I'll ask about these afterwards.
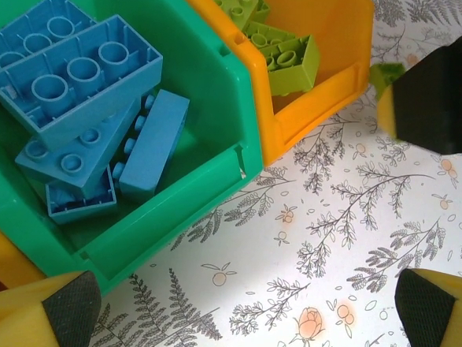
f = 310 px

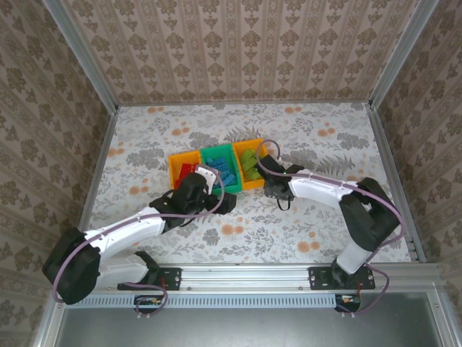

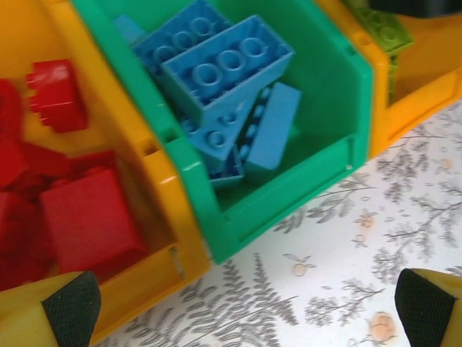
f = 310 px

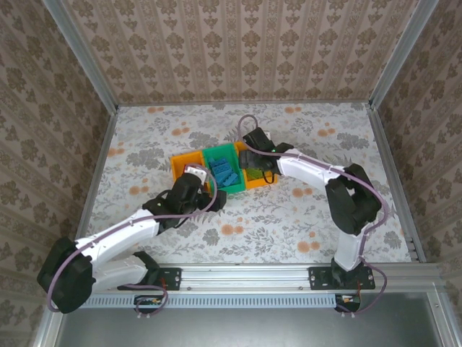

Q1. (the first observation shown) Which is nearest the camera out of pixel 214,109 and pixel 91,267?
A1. Pixel 91,267

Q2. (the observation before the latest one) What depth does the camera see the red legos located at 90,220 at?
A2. ~6.0 inches

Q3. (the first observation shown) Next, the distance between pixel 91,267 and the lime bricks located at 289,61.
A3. ~6.1 inches

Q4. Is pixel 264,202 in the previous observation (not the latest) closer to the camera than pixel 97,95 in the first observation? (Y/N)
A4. N

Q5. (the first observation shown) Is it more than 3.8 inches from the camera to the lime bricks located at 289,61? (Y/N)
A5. Y

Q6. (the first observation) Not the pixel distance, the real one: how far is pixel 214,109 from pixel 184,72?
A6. ~1.1 inches

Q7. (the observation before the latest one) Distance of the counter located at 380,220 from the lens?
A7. ~8.7 inches

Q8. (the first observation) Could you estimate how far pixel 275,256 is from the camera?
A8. ~8.0 inches

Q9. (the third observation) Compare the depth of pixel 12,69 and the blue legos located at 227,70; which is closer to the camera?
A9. The blue legos located at 227,70

